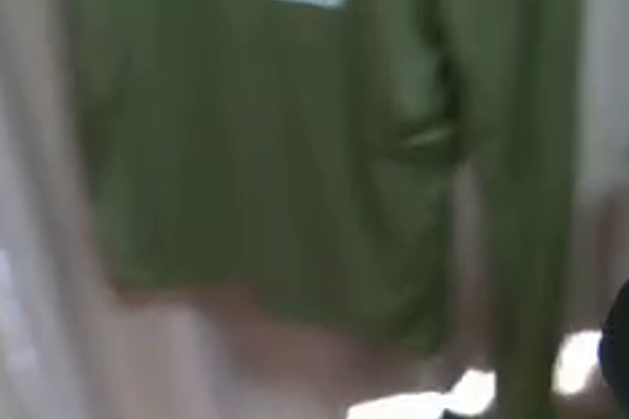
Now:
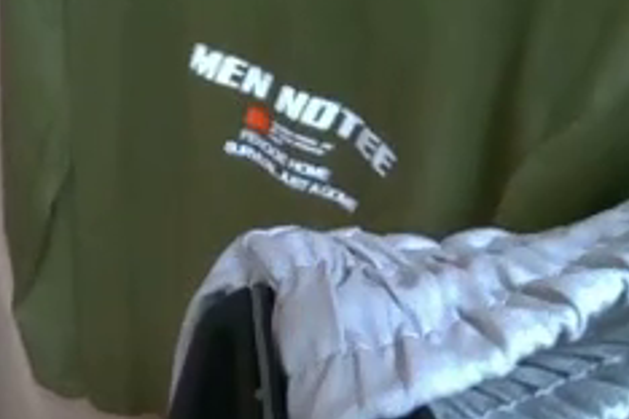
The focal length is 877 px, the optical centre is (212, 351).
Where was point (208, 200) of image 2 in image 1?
[227, 41]
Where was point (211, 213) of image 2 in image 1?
[231, 55]
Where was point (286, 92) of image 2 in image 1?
out of view
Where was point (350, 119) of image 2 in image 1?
out of view
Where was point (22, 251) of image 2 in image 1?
[82, 150]
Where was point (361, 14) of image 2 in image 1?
out of view
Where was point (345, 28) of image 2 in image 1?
out of view
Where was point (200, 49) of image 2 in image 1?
out of view
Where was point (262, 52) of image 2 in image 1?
out of view
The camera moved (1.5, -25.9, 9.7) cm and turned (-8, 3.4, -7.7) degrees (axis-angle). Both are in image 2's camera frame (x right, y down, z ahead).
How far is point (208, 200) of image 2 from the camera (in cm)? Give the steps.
Same point in image 1: (227, 41)
Lens distortion: small
With the camera's turn undone = (227, 41) rotated by (8, -3.4, 7.7) degrees = (227, -103)
Parallax in y = -103 - 200 = -303 px
Pixels from centre = -103 - 351 = -454 px
Depth = (focal length × move down - pixels from centre × move ahead) / parallax = (877 × (-25.9) - (-454) × 9.7) / (-303) = (-22714.3 - (-4403.8)) / (-303) = -18310.5 / (-303) = 60.4 cm
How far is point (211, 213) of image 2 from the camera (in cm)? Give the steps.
Same point in image 1: (231, 55)
Lens distortion: small
With the camera's turn undone = (231, 55) rotated by (8, -3.4, 7.7) degrees = (229, -86)
Parallax in y = -86 - 213 = -299 px
Pixels from centre = -86 - 351 = -437 px
Depth = (focal length × move down - pixels from centre × move ahead) / parallax = (877 × (-25.9) - (-437) × 9.7) / (-299) = (-22714.3 - (-4238.9)) / (-299) = -18475.4 / (-299) = 61.8 cm
